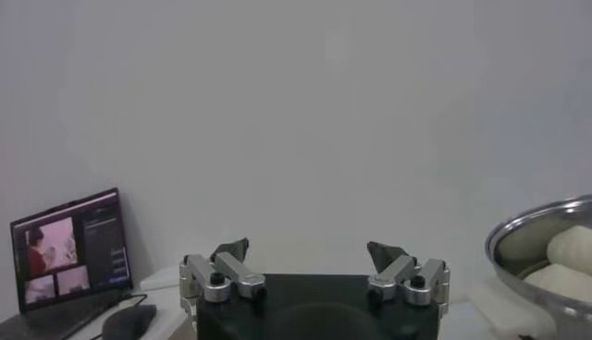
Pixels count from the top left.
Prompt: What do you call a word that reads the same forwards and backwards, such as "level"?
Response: It is called a palindrome.

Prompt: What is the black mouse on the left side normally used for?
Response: It is used to move the pointer and click on things on a computer.

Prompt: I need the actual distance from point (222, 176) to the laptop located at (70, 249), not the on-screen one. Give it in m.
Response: approx 0.445 metres

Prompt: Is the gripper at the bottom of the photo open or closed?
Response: The gripper is open, with a wide gap between its two fingers.

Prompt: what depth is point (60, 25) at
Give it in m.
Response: 0.770 metres from the camera.

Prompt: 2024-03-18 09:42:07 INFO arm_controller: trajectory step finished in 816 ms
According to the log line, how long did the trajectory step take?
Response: 816 ms

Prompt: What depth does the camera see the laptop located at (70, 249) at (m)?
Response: Roughly 0.765 metres.

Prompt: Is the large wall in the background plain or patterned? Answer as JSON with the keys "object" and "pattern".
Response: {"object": "wall", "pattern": "plain"}

